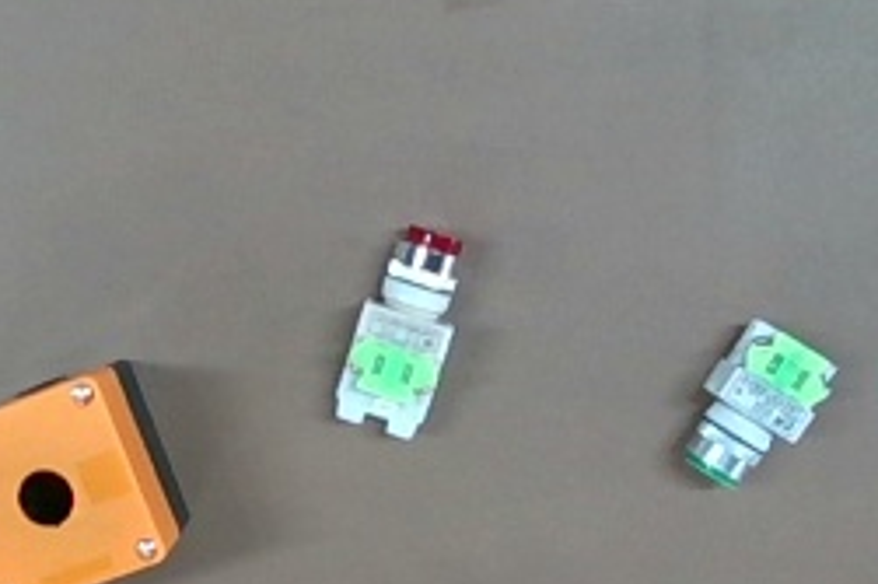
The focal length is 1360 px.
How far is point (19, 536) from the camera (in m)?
0.519
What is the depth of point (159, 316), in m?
0.565
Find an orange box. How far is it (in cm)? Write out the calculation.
Pixel: (61, 487)
Endpoints: (24, 392), (96, 582)
Size in the image = √((96 - 24)² + (582 - 392)²) = 203 px
Real size ≈ 7.7 cm
Distance = focal length · real size / size in the image = 1360 · 7.7 / 203 = 51.6 cm
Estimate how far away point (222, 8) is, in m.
0.541
